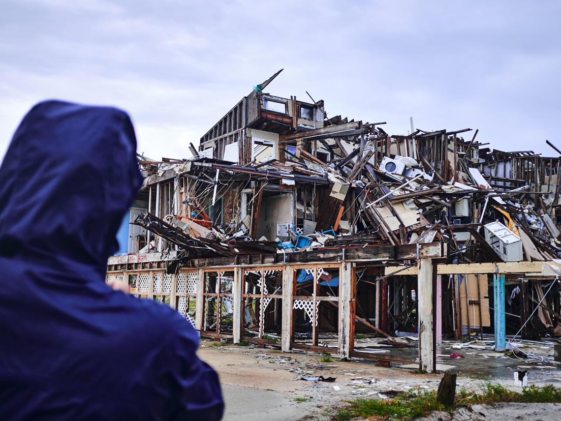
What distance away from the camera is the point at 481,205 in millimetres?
23938

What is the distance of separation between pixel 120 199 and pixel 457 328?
20.2 metres

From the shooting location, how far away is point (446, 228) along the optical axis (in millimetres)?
19796

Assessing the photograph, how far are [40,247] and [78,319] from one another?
19 centimetres

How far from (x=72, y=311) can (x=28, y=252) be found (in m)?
0.17

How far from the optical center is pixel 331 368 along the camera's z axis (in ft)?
38.4

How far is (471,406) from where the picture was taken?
693 cm

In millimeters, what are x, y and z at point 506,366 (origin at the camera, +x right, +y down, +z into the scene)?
(5019, 3471, 12465)

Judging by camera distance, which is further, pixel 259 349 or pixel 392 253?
pixel 259 349

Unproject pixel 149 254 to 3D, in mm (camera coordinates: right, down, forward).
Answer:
(-4741, 1592, 20401)

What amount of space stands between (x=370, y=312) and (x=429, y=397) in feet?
50.5

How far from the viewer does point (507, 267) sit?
15.0m

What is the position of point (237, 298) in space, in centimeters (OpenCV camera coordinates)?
(-129, 261, 1668)

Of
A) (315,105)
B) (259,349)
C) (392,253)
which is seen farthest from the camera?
(315,105)

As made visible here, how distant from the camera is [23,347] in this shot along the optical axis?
50.5 inches

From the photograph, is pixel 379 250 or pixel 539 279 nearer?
pixel 379 250

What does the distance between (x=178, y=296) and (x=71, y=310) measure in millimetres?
18171

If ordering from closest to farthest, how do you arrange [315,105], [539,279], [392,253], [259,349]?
1. [392,253]
2. [259,349]
3. [539,279]
4. [315,105]

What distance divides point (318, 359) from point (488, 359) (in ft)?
14.5

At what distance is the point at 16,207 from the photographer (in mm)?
1342

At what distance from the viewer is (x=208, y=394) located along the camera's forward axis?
1.46m

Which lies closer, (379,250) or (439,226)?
(379,250)

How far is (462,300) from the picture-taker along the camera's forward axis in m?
20.3
